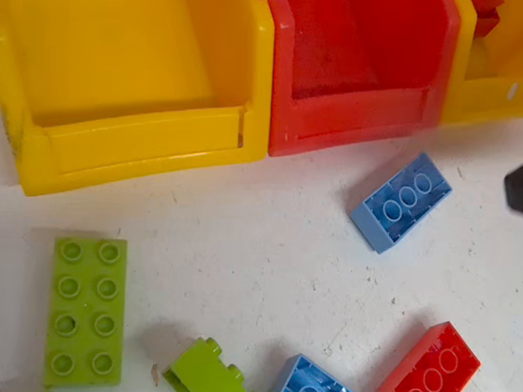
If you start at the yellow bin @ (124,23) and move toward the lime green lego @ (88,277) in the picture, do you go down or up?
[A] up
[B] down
B

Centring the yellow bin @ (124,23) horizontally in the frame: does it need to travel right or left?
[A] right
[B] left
A

